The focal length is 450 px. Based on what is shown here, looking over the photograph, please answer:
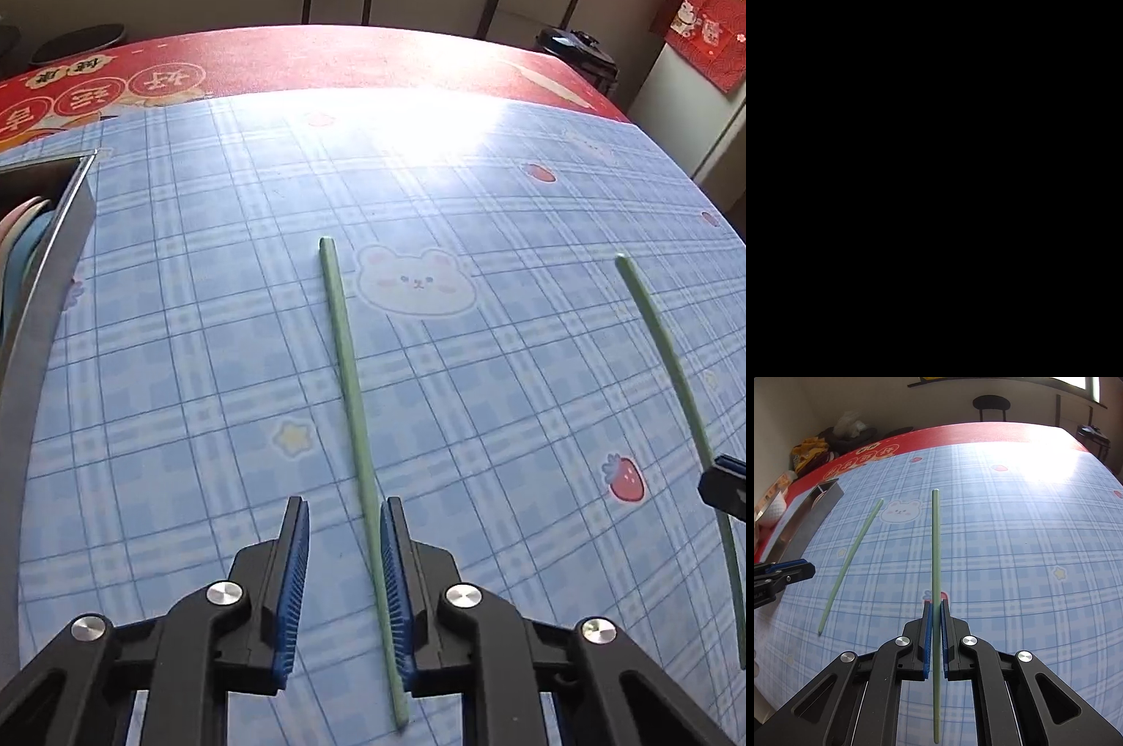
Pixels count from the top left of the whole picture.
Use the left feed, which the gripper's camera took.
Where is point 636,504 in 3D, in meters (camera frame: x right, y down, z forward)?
(0.135, 0.065, 0.195)

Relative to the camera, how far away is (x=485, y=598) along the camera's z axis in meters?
0.076

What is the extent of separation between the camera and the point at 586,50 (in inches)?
37.04

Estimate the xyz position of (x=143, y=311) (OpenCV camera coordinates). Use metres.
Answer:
(-0.107, -0.030, 0.192)

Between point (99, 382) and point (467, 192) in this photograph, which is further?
point (467, 192)

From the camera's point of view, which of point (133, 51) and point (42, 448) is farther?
point (133, 51)

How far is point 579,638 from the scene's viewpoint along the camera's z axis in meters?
0.063

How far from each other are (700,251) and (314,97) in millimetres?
383

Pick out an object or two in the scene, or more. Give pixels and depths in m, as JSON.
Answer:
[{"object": "long steel utensil tray", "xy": [33, 362], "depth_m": 0.150}]

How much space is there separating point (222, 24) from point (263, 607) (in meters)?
1.283

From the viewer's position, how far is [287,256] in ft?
0.737

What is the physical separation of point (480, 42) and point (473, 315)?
0.541 metres

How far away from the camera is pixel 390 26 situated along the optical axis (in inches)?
41.46

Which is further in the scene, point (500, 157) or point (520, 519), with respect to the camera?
point (500, 157)

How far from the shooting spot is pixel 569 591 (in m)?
0.167

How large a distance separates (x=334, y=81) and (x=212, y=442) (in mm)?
340

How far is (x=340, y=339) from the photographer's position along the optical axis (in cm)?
20.3

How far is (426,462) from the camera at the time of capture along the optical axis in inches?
7.26
